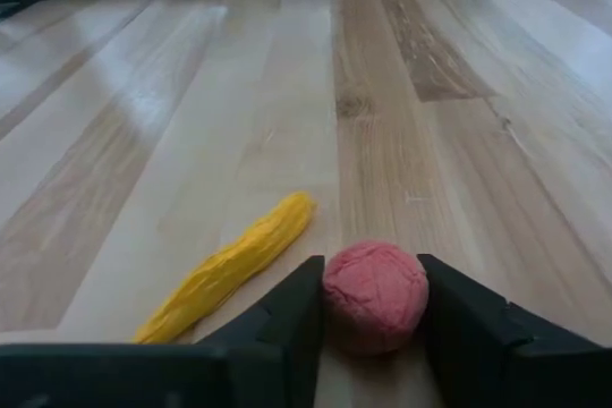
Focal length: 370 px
Is the breadth of the small red strawberry smaller than 1.2 cm? Write 1 for yes and 0 for no.
0
What is the distance between the camera and the yellow pepper in centimeters? Leave out the unit.
10
